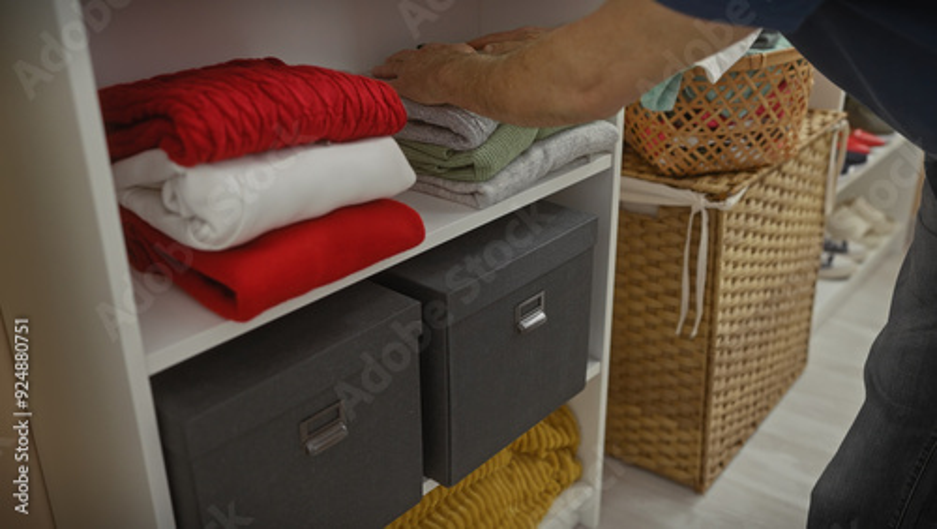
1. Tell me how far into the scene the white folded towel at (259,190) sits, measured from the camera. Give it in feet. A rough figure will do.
4
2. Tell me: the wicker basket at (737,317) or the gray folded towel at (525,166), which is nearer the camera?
gray folded towel
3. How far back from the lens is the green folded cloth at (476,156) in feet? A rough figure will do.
5
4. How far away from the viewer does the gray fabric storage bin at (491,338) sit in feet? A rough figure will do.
5
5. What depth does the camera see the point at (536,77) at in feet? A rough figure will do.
5
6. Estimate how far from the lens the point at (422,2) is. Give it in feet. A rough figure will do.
6
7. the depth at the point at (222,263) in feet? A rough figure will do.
4
